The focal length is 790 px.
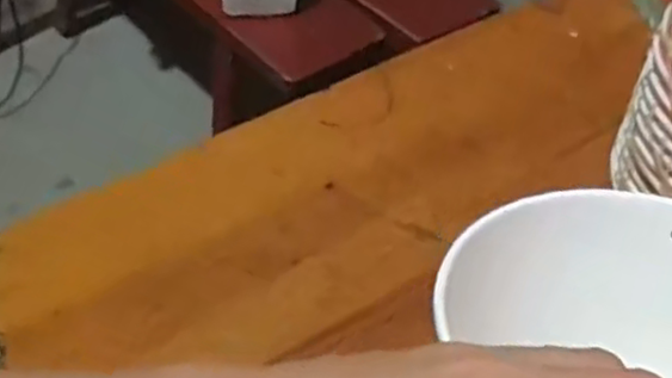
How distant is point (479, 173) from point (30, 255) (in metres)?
0.297

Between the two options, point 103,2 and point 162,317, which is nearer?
point 162,317

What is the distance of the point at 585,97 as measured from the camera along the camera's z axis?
61.4cm

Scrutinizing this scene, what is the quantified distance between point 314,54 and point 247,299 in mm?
592

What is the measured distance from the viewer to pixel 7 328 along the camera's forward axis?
1.425 ft

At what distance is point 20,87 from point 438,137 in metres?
1.201

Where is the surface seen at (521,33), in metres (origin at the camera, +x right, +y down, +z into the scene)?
(0.160, -0.135, 0.681)

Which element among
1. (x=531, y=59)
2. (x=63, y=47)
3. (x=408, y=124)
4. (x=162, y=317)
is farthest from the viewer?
(x=63, y=47)

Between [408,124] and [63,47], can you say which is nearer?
[408,124]

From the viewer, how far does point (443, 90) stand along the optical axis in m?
0.597

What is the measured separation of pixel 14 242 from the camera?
18.65 inches

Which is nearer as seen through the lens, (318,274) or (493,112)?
(318,274)

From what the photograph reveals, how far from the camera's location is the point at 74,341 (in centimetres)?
42.5

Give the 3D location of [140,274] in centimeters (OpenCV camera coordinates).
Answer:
(-11.4, 5.0, 46.6)

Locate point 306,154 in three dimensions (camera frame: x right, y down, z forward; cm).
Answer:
(-2.1, -2.4, 54.2)

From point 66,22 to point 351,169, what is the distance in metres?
1.269

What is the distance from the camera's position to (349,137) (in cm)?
56.0

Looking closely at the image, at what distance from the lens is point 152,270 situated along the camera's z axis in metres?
0.470

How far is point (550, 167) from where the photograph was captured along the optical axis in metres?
0.565

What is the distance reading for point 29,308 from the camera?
0.435 metres

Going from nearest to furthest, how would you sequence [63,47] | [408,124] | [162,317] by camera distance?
[162,317], [408,124], [63,47]

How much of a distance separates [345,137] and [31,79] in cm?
119.1

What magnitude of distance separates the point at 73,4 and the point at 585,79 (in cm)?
127.8
